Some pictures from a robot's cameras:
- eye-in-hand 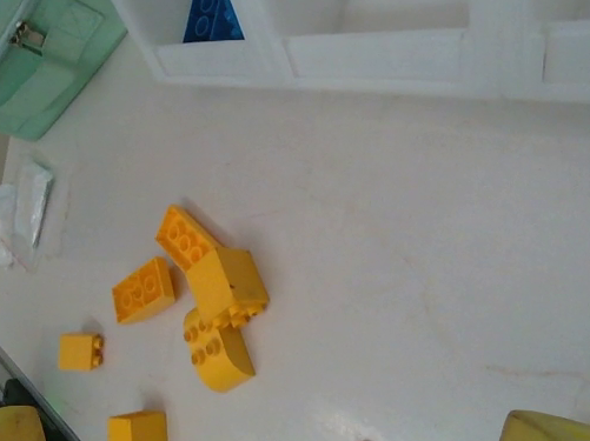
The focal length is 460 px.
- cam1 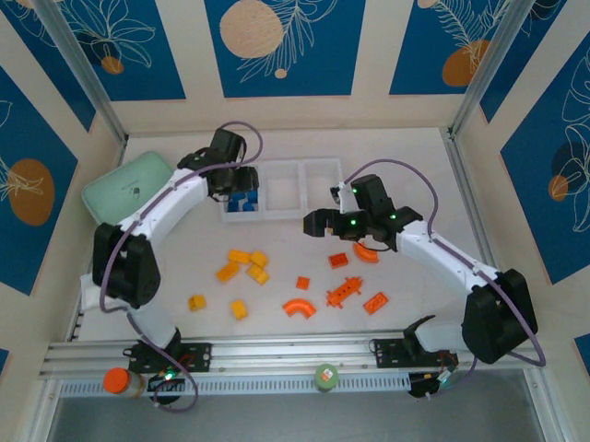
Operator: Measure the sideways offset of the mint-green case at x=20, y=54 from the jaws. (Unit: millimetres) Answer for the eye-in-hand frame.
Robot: 220mm to the left
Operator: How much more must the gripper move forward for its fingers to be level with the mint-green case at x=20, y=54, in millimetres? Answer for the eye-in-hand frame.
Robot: 373mm
